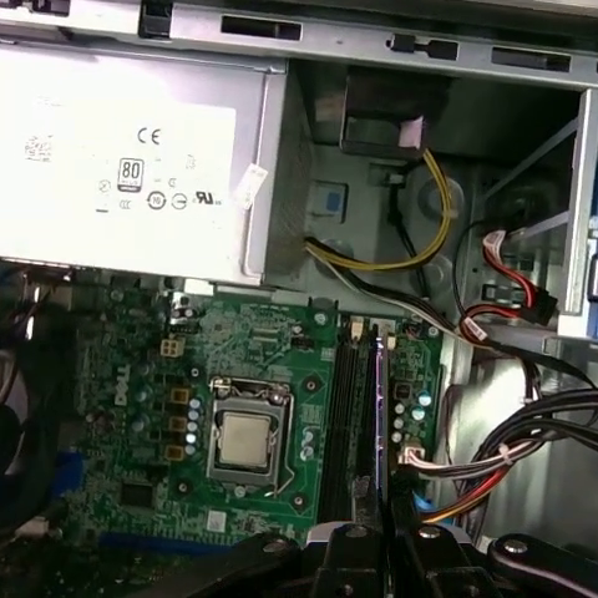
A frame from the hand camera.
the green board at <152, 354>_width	15.6 centimetres
